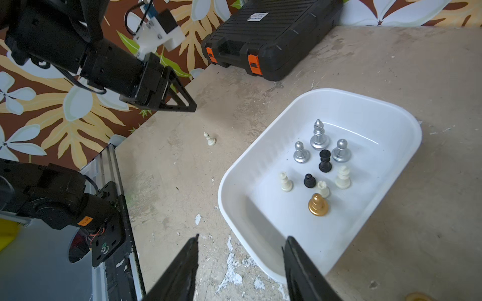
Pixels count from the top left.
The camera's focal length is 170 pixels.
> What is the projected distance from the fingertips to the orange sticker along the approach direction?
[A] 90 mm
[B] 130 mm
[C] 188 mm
[C] 188 mm
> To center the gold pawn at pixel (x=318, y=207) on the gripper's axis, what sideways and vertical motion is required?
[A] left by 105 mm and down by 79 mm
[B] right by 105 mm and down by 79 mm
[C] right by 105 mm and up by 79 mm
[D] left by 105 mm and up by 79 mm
[B] right by 105 mm and down by 79 mm
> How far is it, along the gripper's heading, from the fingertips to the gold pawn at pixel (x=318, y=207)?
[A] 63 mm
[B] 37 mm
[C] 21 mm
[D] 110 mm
[D] 110 mm
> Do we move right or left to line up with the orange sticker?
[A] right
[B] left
[B] left
